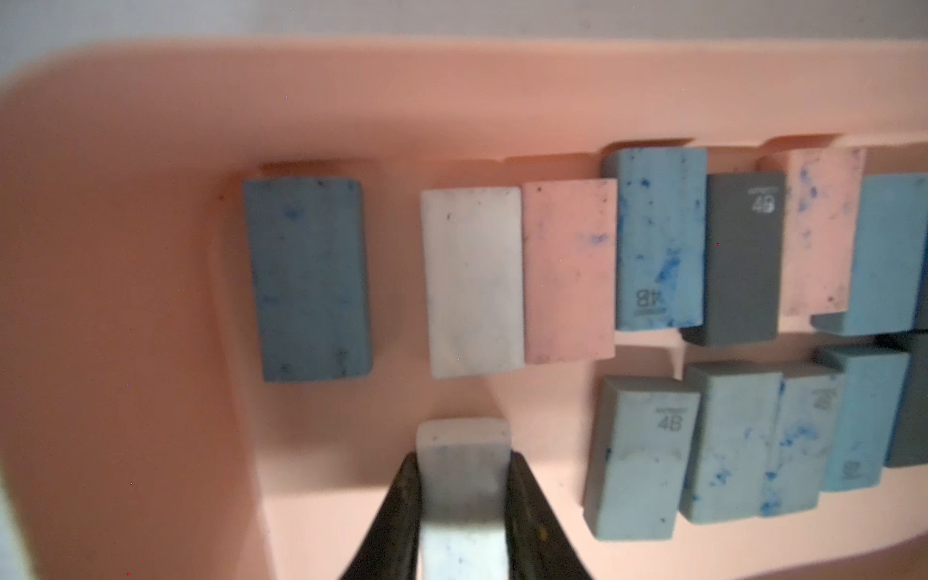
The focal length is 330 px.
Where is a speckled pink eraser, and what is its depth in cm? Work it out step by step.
Position in the image: (568, 210)
Edges: (569, 181), (569, 360)
Size in the image = 360 - 181 = 179 px
Actual size ≈ 4.4 cm
Depth = focal length · actual size / size in the image = 330 · 4.4 / 179 = 8.1 cm
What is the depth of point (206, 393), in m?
0.077
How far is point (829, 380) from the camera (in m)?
0.099
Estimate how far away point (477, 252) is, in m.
0.080
